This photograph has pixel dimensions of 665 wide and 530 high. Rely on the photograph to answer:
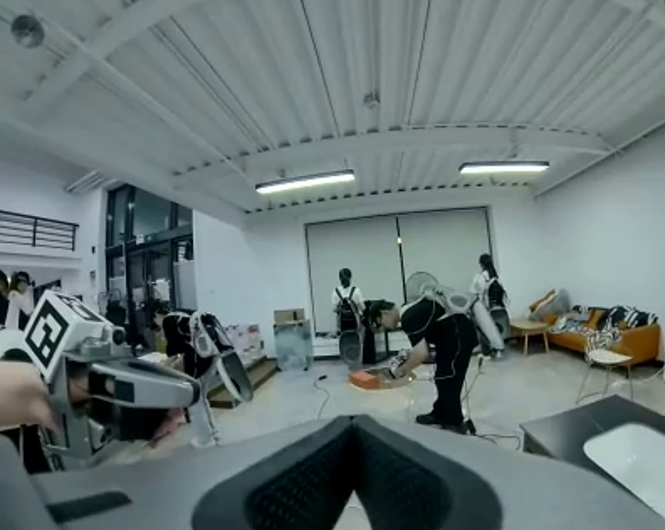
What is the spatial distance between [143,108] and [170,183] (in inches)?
51.80

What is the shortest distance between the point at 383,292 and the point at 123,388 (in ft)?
15.19

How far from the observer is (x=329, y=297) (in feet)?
15.89

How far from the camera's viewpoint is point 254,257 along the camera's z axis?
16.500 feet

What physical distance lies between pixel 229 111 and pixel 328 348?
3.94 meters

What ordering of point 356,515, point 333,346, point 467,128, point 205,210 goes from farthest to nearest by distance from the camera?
1. point 333,346
2. point 205,210
3. point 467,128
4. point 356,515

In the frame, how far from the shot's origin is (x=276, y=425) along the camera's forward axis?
7.408 ft

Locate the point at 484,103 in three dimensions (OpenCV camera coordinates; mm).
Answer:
(1436, -1623, 2072)

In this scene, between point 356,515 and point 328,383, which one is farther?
point 328,383

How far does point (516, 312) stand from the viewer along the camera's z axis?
388.3 centimetres

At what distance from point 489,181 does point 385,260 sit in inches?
94.89

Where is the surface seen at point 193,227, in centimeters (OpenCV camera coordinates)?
(-304.5, -87.1, 535.4)

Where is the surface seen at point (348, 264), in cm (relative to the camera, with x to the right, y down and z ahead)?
(29.9, -2.0, 483.5)

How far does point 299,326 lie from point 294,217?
209.0 centimetres

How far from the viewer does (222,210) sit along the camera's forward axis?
4221 millimetres

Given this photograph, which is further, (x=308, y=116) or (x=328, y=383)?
(x=328, y=383)

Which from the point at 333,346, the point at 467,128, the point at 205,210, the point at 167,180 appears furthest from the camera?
the point at 333,346

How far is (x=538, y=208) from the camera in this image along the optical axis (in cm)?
398.3

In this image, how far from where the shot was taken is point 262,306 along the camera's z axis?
4905mm

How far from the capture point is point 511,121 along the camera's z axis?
2.29m

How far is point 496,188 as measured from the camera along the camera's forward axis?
4.22 meters

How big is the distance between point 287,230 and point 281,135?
246.8 cm

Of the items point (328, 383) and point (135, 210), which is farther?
point (135, 210)
